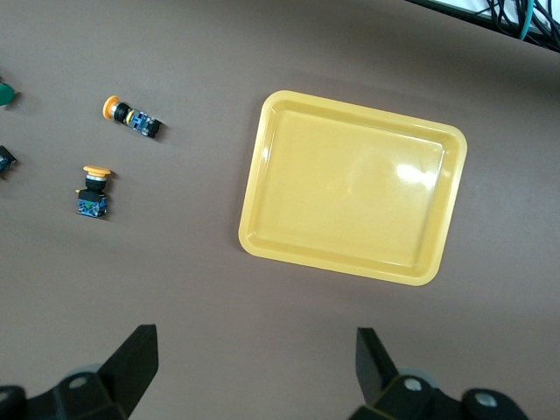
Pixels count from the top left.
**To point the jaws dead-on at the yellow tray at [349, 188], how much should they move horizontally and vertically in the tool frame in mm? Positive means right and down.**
(126, -51)

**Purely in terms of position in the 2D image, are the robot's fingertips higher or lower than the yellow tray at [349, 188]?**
Lower.

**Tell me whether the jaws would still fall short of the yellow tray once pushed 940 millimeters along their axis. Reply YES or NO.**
NO.

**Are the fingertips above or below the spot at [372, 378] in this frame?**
Above.

